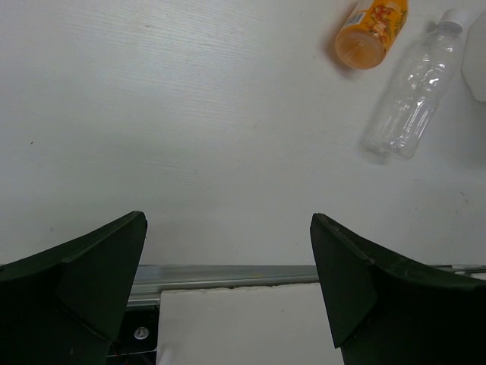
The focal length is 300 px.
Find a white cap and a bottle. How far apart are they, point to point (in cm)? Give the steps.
White cap: at (458, 17), depth ≈ 39.8 cm
Bottle: at (418, 87), depth ≈ 40.7 cm
Difference across the image ≈ 10.4 cm
Depth difference = 40.7 − 39.8 = 0.9 cm
Straight-line distance = √(difference across the image² + depth difference²) = √(10.4² + 0.9²) = 10.4 cm
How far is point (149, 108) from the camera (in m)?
0.354
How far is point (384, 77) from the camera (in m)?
0.432
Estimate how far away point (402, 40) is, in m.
0.426
